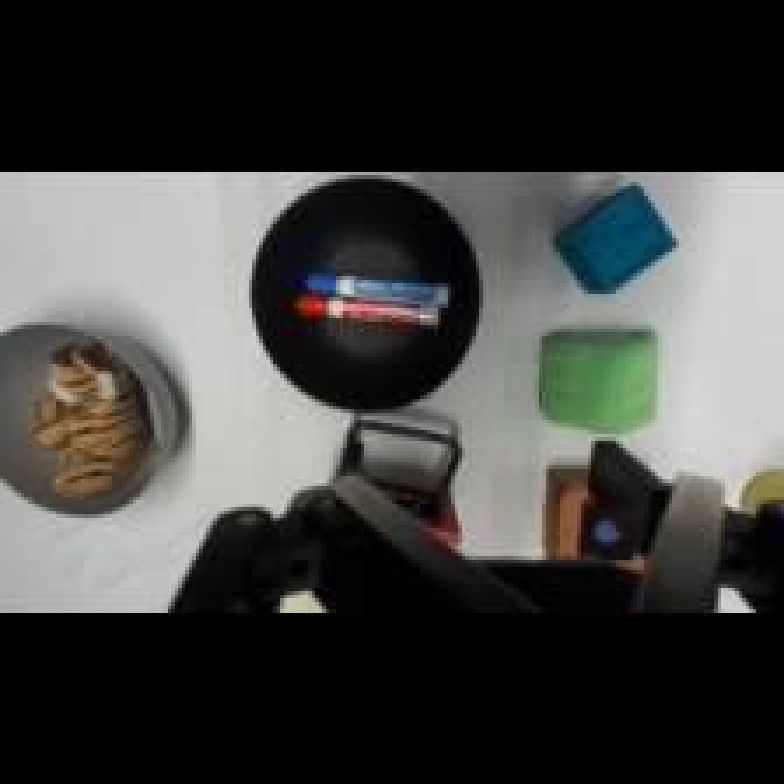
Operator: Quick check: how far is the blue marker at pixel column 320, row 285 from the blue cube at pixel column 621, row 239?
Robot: 0.238 m.
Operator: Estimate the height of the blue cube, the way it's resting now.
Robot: 0.050 m.
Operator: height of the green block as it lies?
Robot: 0.049 m.
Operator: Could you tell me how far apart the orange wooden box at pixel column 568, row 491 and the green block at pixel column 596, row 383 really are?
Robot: 0.098 m.
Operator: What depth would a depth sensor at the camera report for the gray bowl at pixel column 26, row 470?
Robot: 0.403 m.
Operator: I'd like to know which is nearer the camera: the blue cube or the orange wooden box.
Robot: The blue cube.
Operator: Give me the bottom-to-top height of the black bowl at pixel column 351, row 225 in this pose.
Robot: 0.055 m.
